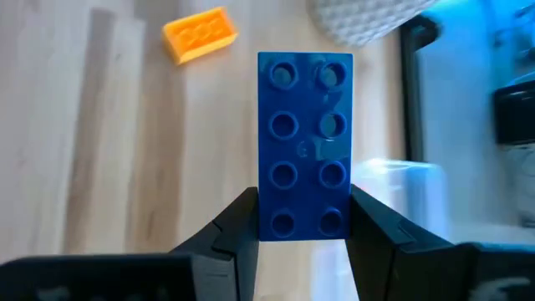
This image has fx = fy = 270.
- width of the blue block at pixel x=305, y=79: 1.2 in
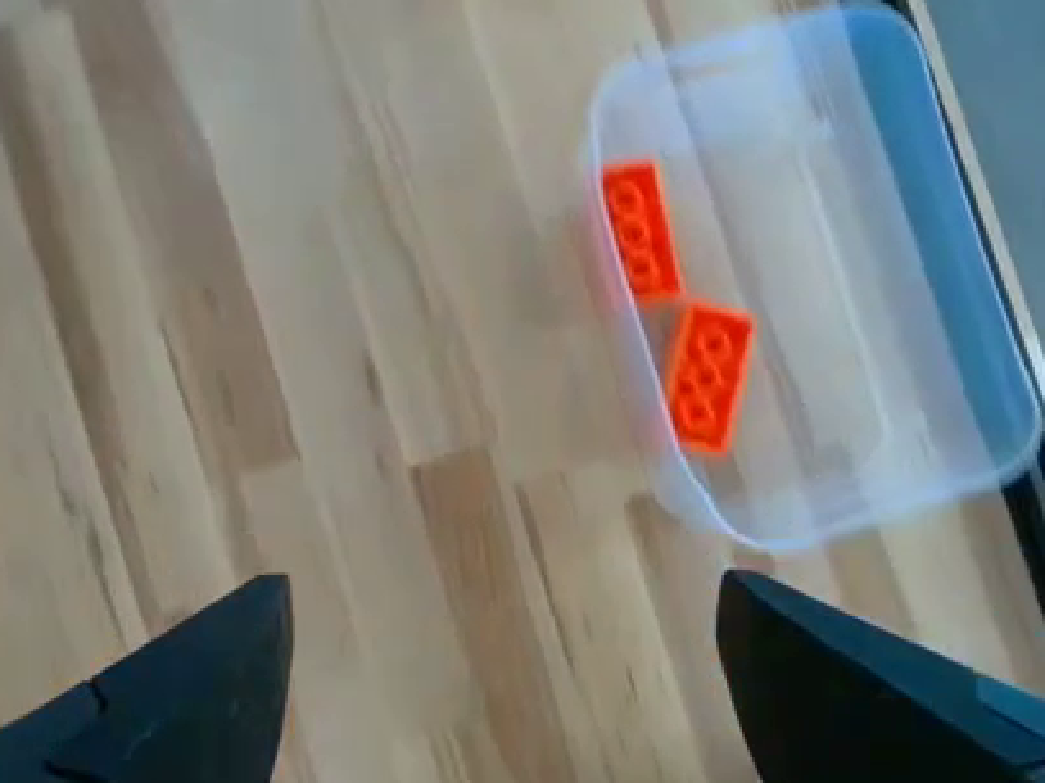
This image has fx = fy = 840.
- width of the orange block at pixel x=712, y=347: 1.4 in
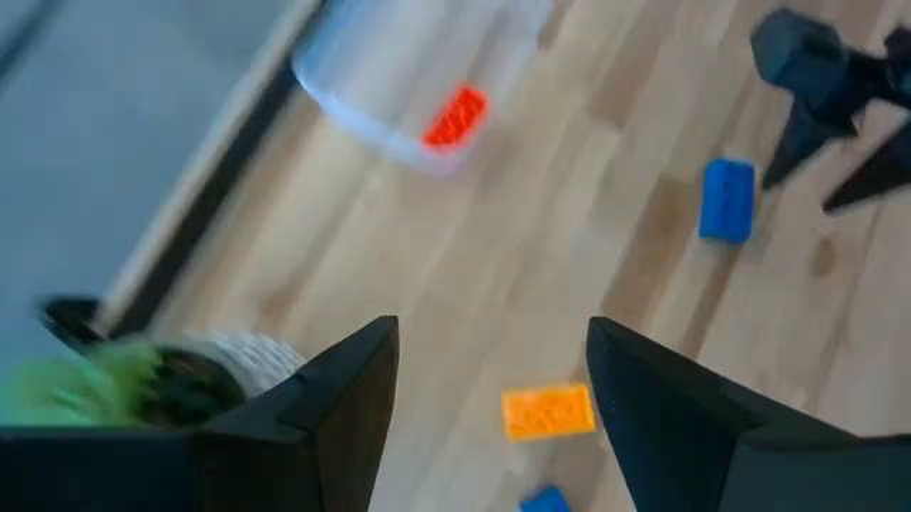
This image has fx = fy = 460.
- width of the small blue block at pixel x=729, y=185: 1.4 in
